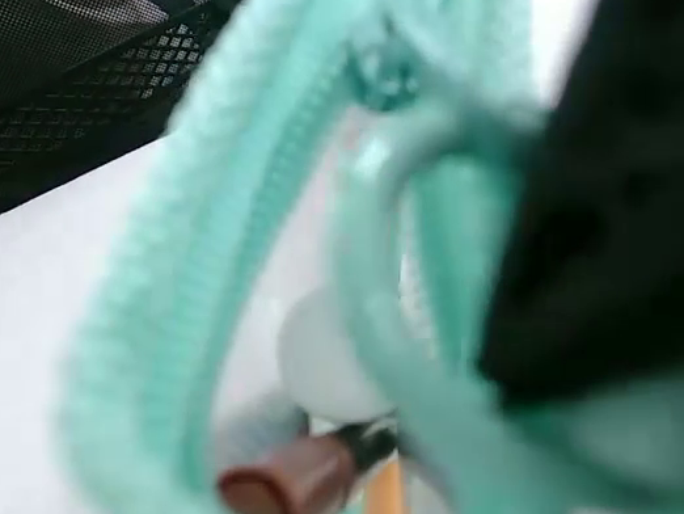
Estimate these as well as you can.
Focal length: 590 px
Question: Of the spot at pixel (57, 269) and the spot at pixel (260, 363), which sits deeper in the scene? Tell me briefly.
Answer: Farther: the spot at pixel (57, 269)

Question: Determine whether the spot at pixel (269, 333) is positioned at a distance of less than 70 cm from the camera. Reply YES or NO.
Answer: YES

Question: From this vantage point, how far off is the spot at pixel (59, 287)? Roughly is fine. Answer in a sentence.
Answer: It's 38 cm away.

Question: Find the real distance, not the image one, between the spot at pixel (59, 287) and the spot at pixel (57, 269). Roughly is fine. Answer in a sentence.
Answer: I'd say 2 cm.

Question: how far apart the spot at pixel (45, 338) and the spot at pixel (260, 363)
Roughly is fine. Tell me briefly.
Answer: ~14 cm

Question: Camera distance of the spot at pixel (232, 413)? Roughly is fine. Tell me briefly.
Answer: Looks like 29 cm.

Question: How far off is the spot at pixel (72, 257) from whoever took this picture? Roughly is fine. Tell me briefly.
Answer: 40 cm.

